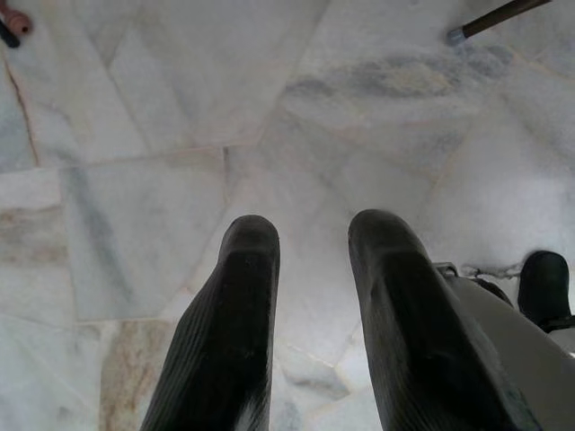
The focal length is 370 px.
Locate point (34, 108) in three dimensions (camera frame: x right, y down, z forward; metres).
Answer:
(-0.504, -0.211, 0.716)

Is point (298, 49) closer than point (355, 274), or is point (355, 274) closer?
point (355, 274)

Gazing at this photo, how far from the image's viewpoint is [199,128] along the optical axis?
0.668 meters

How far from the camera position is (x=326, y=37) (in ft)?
2.077

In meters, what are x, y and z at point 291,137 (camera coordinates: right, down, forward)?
(0.002, -0.136, 0.645)

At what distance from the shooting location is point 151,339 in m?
0.692

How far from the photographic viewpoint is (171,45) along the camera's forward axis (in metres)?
0.673

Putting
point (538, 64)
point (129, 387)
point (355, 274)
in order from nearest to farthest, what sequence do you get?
point (355, 274)
point (538, 64)
point (129, 387)

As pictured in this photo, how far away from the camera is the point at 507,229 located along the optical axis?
0.598 m

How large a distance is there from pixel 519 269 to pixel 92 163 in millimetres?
789

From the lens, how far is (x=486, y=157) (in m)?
0.601

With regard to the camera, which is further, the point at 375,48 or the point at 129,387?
the point at 129,387

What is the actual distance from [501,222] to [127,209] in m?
0.666

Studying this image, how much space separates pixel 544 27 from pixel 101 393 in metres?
1.023

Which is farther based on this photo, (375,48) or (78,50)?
(78,50)

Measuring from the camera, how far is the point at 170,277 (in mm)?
685

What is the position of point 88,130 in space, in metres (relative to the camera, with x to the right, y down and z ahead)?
(-0.389, -0.163, 0.702)

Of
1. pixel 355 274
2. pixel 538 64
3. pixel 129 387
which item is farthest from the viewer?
pixel 129 387

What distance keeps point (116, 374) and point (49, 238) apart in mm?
298

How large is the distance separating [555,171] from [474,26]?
10.48 inches

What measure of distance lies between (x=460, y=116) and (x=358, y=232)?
603 mm

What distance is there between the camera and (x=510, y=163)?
597 mm

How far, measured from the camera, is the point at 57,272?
0.718 m
